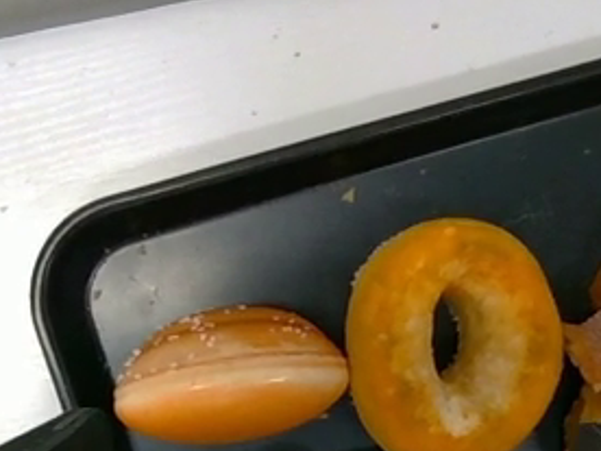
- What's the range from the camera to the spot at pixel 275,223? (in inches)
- 13.7 inches
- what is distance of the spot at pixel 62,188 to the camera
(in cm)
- 34.3 centimeters
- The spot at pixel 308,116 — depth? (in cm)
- 35.2 centimeters
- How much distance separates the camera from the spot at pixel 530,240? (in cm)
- 35.5 centimeters
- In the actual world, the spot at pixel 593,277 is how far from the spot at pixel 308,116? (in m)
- 0.137 meters
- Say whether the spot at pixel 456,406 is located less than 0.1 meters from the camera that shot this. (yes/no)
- no
